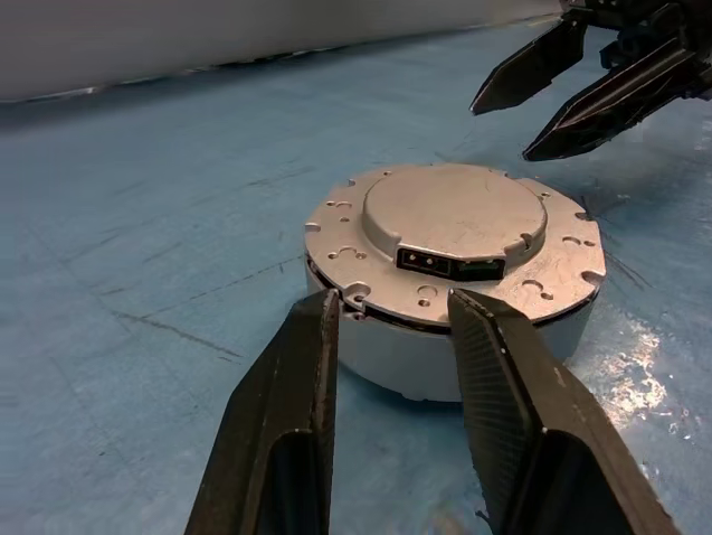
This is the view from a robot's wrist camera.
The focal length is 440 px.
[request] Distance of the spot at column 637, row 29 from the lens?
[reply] About 8.0 in.
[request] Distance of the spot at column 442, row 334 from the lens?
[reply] About 4.2 in.
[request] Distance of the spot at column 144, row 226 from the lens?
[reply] About 8.5 in.
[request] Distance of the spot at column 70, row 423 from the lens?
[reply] About 4.8 in.
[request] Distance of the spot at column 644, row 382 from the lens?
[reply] About 5.3 in.
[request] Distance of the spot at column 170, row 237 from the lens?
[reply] About 8.1 in.
